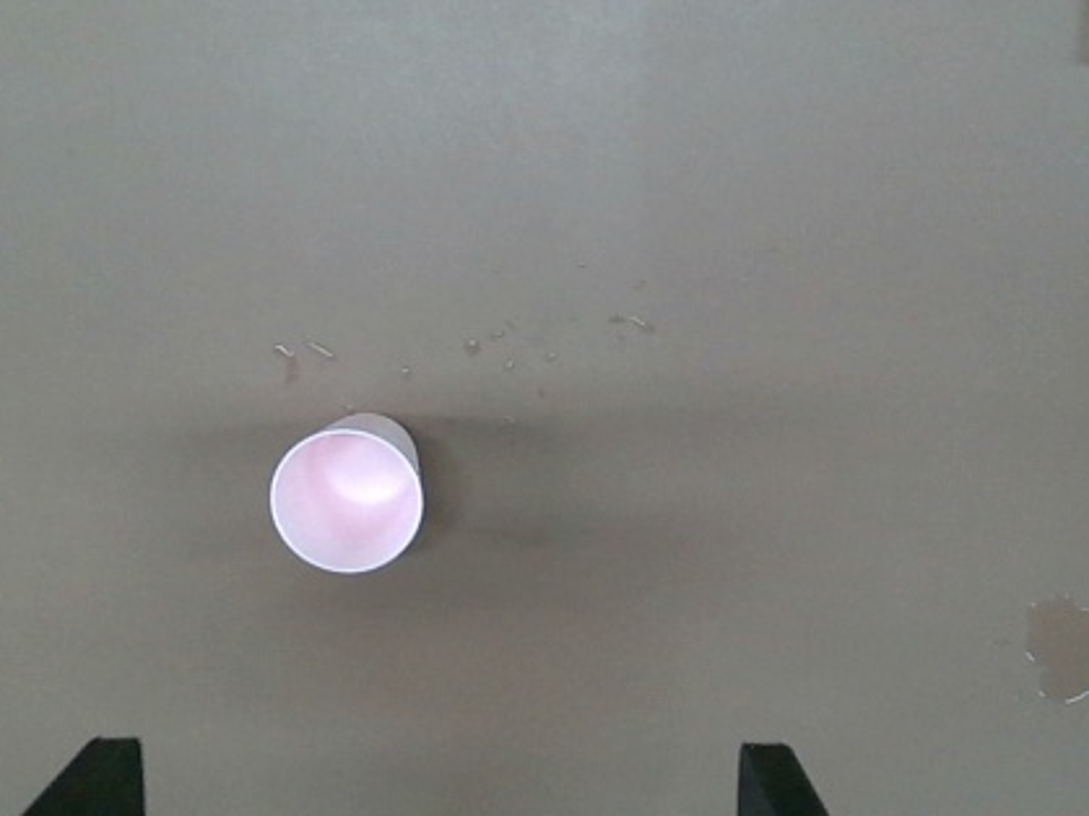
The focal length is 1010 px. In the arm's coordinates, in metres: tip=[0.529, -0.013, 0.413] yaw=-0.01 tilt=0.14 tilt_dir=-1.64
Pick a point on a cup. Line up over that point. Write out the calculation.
Cup: pixel (349, 505)
Where the gripper would land: (497, 330)
Error right in the image ≈ -0.086 m
Error up in the image ≈ -0.097 m
Image right, in the arm's axes = (cos(yaw), sin(yaw)) = (cos(-0.01), sin(-0.01)) = (1.000, -0.010)
Image up, in the arm's axes = (-sin(yaw), cos(yaw)) = (0.010, 1.000)
Move = error right * image right + error up * image up = -0.086 * (1.000, -0.010) + (-0.097) * (0.010, 1.000) = (-0.087, -0.096) m
Target = tip + move = (0.529, -0.013) + (-0.087, -0.096) = (0.442, -0.109) m
Distance to move = sqrt((-0.087)^2 + (-0.096)^2) = 0.130 m
Lined up to begin with (within 0.02 m)? 0.130 >= 0.02, so no
